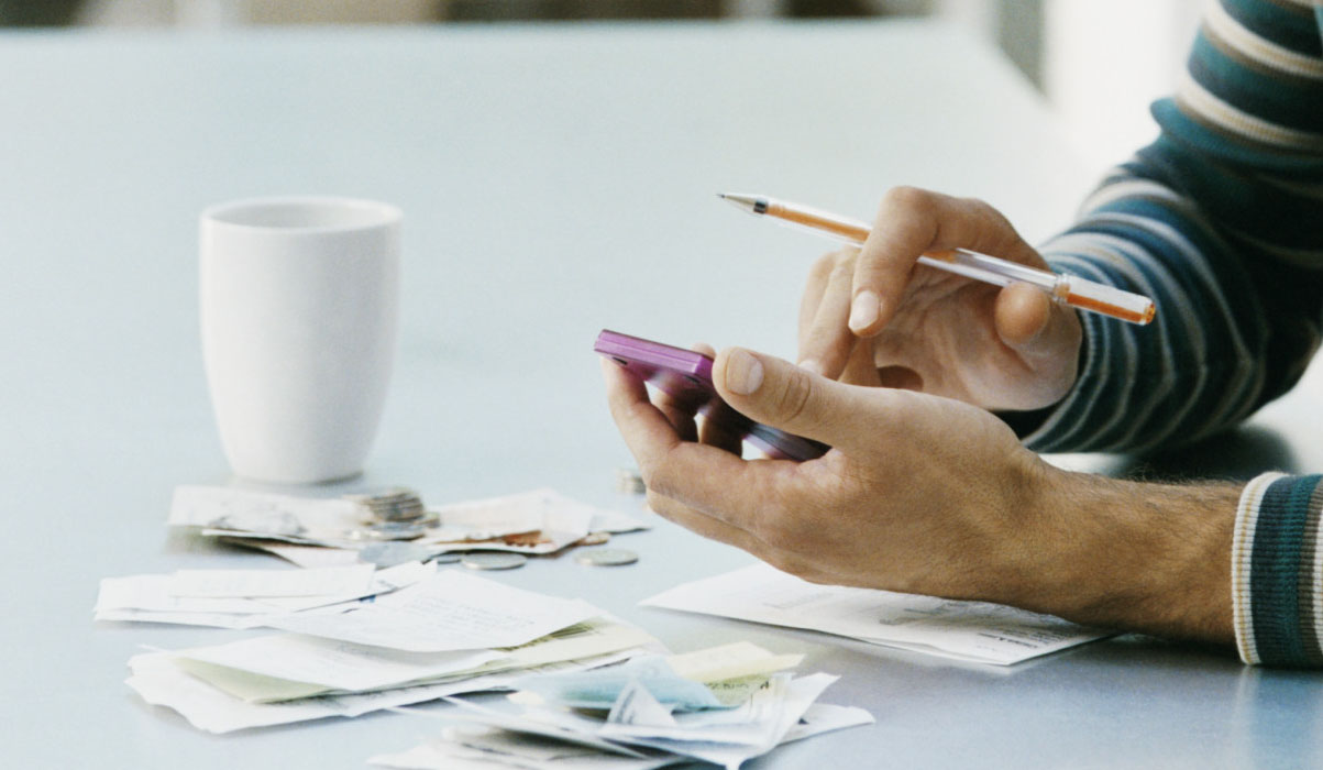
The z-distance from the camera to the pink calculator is 80.4 cm.
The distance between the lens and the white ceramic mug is 94.1 cm.
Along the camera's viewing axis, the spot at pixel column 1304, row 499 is 80.1 cm out.
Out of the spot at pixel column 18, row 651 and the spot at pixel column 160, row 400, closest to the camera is the spot at pixel column 18, row 651.
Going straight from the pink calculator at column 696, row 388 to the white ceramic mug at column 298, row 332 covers 20.3 cm.
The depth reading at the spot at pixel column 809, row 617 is 81.3 cm.
